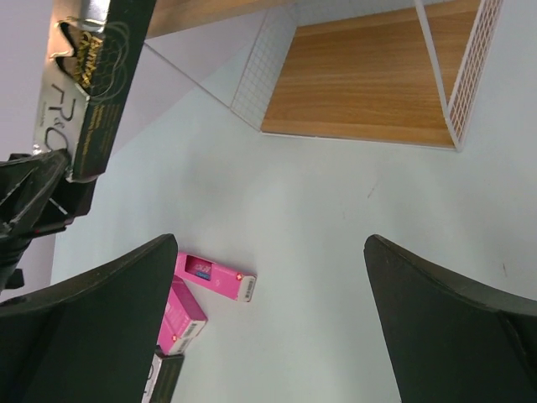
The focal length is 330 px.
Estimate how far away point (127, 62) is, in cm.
26.2
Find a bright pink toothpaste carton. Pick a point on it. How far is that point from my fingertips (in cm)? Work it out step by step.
Where the fingertips would meet: pixel (269, 240), depth: about 14.9 cm
Bright pink toothpaste carton: pixel (228, 281), depth: about 45.2 cm
Ahead = object depth - fingertip depth = 45.2 - 14.9 = 30.3 cm
Right of the fingertips: about -5.9 cm
Down from the fingertips: about 9.1 cm
Distance = sqrt(ahead^2 + right^2 + down^2) = sqrt(30.3^2 + (-5.9)^2 + 9.1^2) = 32.2 cm
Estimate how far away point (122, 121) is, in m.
0.73
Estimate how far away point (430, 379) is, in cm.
8.8
